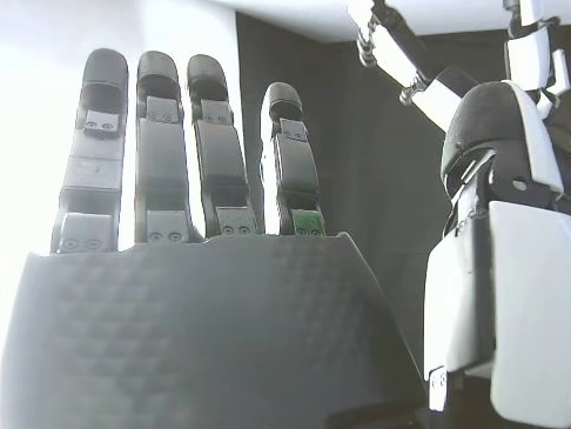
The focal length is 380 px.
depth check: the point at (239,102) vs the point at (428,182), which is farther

The point at (428,182)

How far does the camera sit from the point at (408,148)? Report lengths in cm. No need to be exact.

97 centimeters

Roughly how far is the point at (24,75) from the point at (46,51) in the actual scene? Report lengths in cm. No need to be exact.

4 centimeters

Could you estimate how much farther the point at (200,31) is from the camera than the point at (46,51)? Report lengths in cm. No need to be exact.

19 centimeters

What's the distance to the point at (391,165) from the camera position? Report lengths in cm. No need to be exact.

99 centimeters

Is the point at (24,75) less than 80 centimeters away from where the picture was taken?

Yes

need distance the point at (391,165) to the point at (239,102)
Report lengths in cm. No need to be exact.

47 centimeters

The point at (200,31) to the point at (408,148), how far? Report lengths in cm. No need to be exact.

59 centimeters

